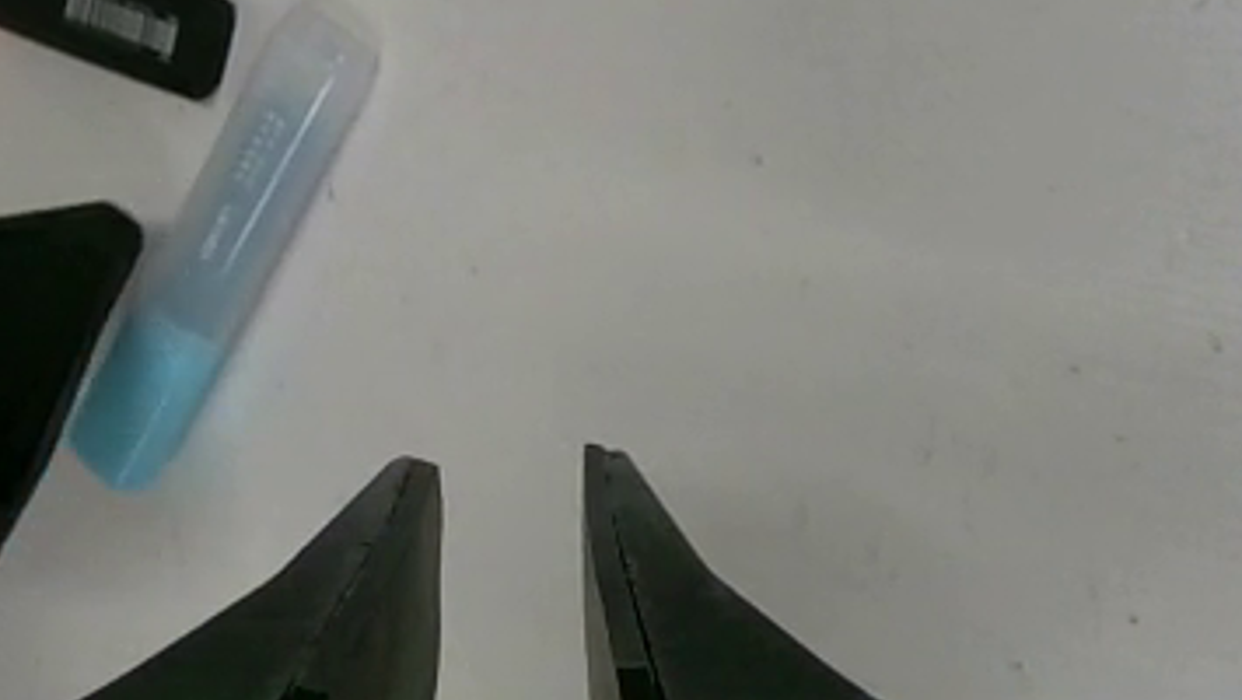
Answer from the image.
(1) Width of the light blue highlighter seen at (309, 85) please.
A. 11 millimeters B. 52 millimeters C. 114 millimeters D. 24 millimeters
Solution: D
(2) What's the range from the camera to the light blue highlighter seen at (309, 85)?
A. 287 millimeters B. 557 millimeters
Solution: A
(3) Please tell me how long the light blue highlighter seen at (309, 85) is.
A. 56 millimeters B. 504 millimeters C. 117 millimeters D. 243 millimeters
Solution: C
